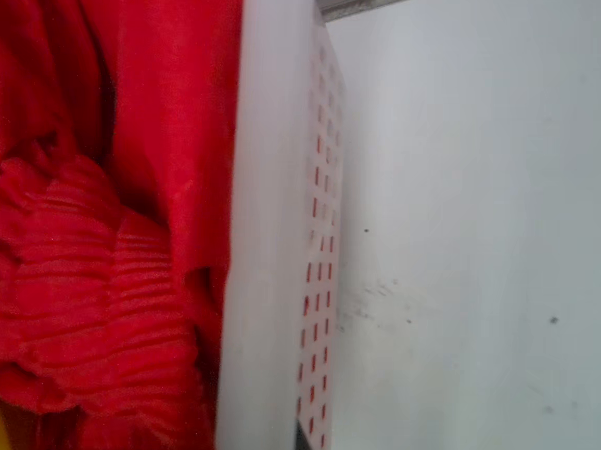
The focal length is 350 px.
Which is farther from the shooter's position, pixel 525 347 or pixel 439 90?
pixel 439 90

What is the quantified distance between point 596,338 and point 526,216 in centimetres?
4.4

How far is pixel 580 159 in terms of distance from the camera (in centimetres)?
15.0

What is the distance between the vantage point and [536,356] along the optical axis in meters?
0.147

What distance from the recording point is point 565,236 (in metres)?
0.148

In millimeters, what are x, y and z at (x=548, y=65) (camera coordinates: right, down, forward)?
(98, -61, 159)

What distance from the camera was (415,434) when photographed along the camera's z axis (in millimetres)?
162

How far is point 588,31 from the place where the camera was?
6.08 inches

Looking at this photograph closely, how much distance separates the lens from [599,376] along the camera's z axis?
139 mm

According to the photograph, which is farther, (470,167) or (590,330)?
(470,167)

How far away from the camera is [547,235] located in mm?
151

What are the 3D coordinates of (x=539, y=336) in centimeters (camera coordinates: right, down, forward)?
(8.5, 3.8, 14.7)

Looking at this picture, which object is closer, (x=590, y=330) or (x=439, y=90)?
(x=590, y=330)

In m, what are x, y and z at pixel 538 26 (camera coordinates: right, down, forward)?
(0.097, -0.078, 0.163)

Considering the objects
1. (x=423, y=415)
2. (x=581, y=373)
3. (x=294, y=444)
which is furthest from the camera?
(x=423, y=415)

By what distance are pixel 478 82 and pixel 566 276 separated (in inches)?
3.25

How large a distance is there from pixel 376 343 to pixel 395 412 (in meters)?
0.027

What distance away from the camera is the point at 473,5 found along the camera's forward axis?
177 mm

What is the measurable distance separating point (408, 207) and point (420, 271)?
28 millimetres

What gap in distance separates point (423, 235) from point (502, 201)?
0.105ft

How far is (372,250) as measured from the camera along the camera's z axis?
0.595 feet

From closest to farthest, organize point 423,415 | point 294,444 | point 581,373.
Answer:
point 294,444 → point 581,373 → point 423,415
